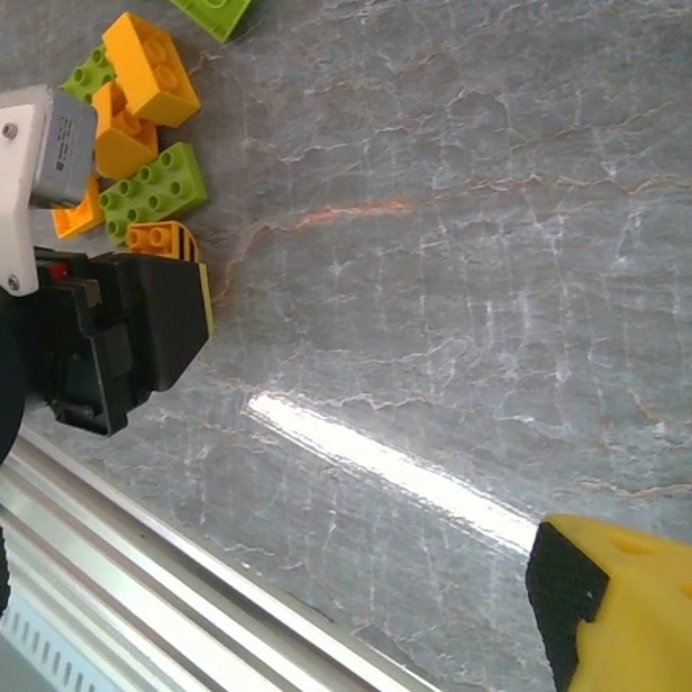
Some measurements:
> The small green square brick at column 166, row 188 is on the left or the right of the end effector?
left
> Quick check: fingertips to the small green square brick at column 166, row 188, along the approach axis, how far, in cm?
~24.0 cm
